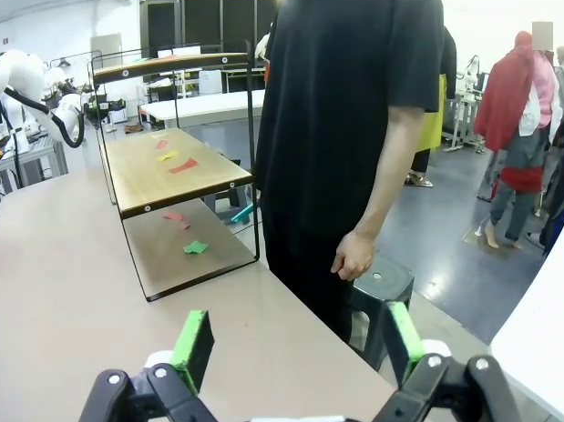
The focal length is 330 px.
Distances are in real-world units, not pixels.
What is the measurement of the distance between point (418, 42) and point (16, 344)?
2.683 feet

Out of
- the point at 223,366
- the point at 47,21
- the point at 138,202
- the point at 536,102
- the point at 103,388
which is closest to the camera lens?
the point at 103,388

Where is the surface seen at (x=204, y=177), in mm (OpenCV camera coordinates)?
(-117, -51, 487)

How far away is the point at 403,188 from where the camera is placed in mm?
2949

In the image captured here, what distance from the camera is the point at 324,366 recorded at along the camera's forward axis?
1.243ft

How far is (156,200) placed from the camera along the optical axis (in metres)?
0.42

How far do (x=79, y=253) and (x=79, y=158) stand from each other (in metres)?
3.51

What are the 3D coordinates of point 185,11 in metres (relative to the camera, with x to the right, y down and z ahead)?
(-2.275, -4.718, 6.521)

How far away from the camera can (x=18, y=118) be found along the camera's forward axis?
182.5cm

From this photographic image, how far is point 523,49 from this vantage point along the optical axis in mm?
1497

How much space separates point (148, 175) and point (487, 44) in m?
6.11

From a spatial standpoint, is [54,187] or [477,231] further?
[477,231]

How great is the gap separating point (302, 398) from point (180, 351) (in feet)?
0.96

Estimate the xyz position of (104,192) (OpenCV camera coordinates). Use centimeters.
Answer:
(-50.5, -5.6, 84.1)

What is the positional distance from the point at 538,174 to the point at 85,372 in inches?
94.60

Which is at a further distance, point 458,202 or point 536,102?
point 458,202

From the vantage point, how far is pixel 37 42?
14.513ft

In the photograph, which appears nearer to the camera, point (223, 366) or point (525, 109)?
point (223, 366)

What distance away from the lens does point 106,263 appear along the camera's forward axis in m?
0.56

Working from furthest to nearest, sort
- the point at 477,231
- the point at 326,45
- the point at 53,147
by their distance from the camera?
1. the point at 477,231
2. the point at 53,147
3. the point at 326,45

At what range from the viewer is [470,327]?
1.40 meters

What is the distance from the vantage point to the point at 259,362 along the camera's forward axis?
385 millimetres

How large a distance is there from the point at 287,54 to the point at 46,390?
0.73 metres
